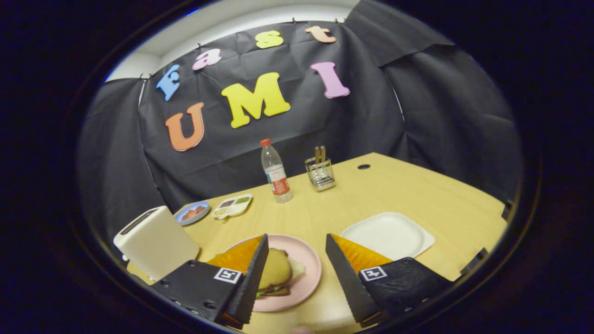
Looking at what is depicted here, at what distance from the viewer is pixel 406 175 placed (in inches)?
16.62

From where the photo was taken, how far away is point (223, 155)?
0.787m

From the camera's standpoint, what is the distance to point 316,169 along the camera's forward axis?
48.6 centimetres

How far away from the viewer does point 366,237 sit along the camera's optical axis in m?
0.227

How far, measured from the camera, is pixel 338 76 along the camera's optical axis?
2.450ft

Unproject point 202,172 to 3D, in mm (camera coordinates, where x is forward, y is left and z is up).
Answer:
(774, 608, -24)

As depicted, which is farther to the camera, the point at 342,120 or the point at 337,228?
the point at 342,120

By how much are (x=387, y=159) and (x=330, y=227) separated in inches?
20.39

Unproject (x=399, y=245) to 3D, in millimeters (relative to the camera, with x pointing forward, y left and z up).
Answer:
(173, -161, -143)

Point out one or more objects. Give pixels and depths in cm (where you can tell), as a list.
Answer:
- stacked bread (274, 269)
- pink plate (310, 264): 19.1 cm

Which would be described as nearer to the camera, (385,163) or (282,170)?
(282,170)

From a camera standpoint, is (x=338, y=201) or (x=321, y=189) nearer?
(x=338, y=201)

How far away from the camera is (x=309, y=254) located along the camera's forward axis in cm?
21.5

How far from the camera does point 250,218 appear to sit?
42.5 cm

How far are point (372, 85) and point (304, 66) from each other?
463 mm

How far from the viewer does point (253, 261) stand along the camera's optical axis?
0.085 metres

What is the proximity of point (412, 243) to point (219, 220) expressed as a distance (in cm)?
55.4

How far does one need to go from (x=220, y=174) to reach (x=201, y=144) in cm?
24.3
